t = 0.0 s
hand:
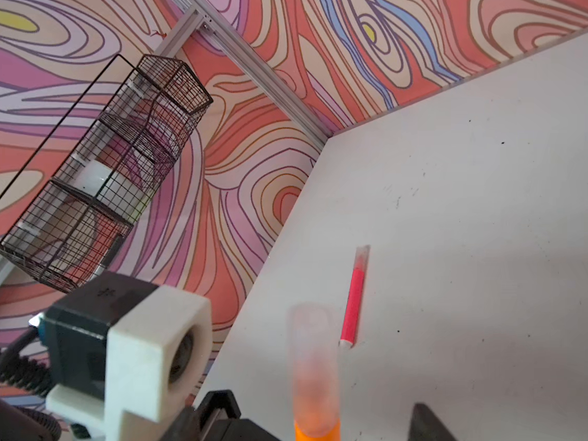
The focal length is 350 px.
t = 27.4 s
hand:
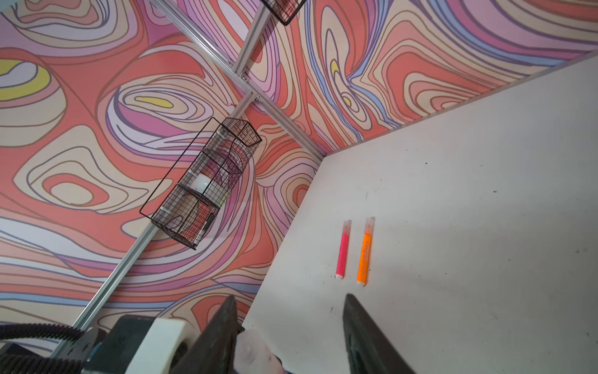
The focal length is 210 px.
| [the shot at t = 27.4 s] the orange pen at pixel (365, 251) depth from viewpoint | 42.2 cm |
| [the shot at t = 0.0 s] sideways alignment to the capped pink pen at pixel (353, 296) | right: 7.6 cm |
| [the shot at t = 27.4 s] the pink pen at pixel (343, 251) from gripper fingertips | 40.8 cm |
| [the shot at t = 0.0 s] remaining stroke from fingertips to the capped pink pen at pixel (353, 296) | 29.6 cm |
